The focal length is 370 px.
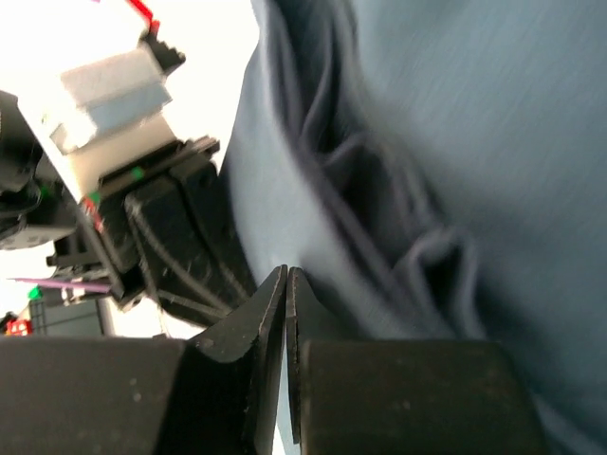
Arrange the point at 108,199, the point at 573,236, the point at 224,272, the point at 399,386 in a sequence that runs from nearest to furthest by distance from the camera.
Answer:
the point at 399,386 < the point at 573,236 < the point at 108,199 < the point at 224,272

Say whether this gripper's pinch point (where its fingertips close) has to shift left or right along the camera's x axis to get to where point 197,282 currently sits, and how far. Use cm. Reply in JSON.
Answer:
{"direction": "left", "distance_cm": 5.0}

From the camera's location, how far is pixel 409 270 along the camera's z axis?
105 mm

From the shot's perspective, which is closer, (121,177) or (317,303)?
(317,303)

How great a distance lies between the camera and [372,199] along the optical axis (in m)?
0.119

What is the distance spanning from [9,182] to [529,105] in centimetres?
24.3

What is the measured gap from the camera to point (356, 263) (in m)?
0.118

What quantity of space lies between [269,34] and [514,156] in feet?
0.325

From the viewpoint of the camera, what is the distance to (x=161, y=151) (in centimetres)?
19.0

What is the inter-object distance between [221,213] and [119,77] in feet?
0.294

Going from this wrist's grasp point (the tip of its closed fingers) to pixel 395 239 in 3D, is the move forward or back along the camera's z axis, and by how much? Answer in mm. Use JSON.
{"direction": "back", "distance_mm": 37}

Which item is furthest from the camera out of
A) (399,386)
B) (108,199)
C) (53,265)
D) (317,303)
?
(53,265)

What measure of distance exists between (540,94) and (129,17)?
0.464ft

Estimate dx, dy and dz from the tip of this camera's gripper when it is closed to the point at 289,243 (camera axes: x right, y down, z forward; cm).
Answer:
(0.0, -1.2, 0.6)

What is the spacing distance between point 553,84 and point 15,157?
0.775ft

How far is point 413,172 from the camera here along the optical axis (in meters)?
0.102

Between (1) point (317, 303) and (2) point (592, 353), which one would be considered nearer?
(2) point (592, 353)

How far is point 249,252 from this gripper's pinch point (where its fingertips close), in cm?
6.5

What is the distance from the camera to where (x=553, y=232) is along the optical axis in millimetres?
75

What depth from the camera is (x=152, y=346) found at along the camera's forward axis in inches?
1.29

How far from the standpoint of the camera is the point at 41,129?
5.78 inches

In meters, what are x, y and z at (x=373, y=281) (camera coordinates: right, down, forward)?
(0.021, 0.015, 0.115)

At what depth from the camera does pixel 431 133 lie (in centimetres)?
9.0

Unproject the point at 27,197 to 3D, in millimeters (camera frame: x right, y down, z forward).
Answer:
(-180, -23, 239)

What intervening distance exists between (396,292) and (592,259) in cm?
4.9

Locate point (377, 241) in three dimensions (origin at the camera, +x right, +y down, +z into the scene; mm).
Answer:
(23, 3, 118)

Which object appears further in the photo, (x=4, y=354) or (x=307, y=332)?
(x=307, y=332)
